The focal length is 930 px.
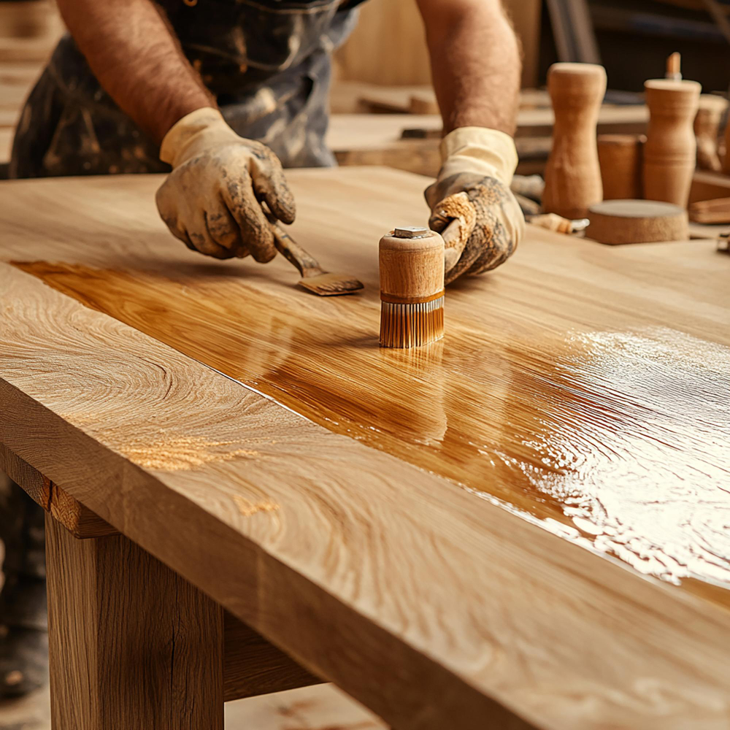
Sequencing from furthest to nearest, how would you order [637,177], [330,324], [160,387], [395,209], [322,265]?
[637,177], [395,209], [322,265], [330,324], [160,387]

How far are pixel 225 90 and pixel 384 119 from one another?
1825 mm

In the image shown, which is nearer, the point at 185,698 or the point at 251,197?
the point at 185,698

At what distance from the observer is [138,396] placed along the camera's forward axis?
35.9 inches

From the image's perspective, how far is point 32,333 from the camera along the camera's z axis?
110 cm

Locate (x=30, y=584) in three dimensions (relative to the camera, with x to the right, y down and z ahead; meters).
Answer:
(-0.81, 0.53, 2.23)

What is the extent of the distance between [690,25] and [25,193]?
407cm

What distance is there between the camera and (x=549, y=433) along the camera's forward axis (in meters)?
0.86

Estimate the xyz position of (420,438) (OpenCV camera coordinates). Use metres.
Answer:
(0.05, 0.07, 0.84)

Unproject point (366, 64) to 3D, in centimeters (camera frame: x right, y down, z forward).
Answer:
(1, -167, 517)

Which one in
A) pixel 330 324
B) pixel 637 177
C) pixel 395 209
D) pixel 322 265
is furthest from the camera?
pixel 637 177

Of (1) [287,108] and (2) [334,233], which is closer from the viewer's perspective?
(2) [334,233]

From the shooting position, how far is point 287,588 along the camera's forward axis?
2.05 feet

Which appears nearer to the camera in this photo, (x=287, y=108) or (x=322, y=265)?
(x=322, y=265)

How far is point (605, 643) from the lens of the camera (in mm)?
544

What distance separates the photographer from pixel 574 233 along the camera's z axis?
1928 millimetres

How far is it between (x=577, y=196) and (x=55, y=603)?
4.56 feet

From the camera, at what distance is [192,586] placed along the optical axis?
3.51 feet

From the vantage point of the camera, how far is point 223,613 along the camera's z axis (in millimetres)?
1148

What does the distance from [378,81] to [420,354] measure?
441cm

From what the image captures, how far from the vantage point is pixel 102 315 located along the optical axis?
3.86ft

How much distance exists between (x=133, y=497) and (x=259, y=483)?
12 cm

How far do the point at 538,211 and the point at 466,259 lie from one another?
3.09ft
